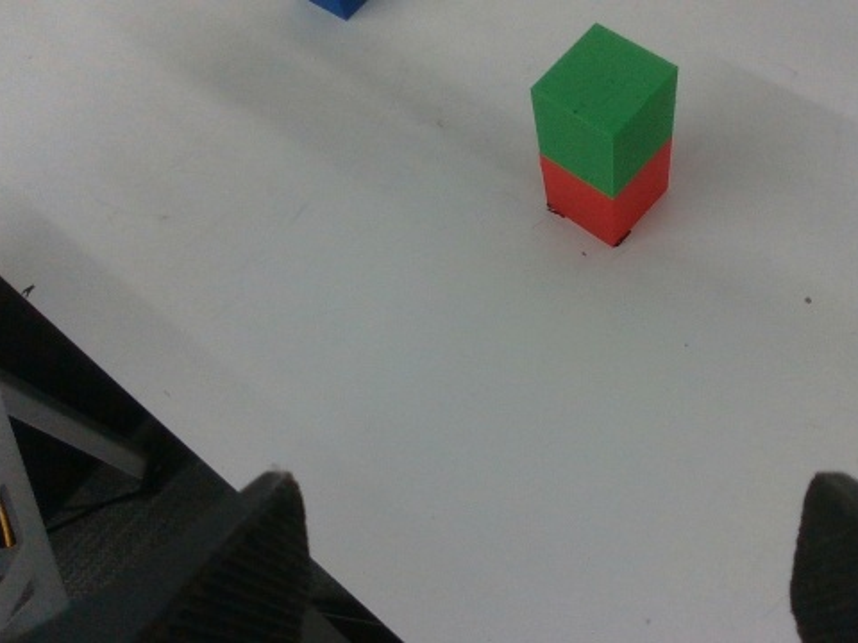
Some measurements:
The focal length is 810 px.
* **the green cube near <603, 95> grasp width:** 7.1 cm.
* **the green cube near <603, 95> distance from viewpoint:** 37.7 cm.
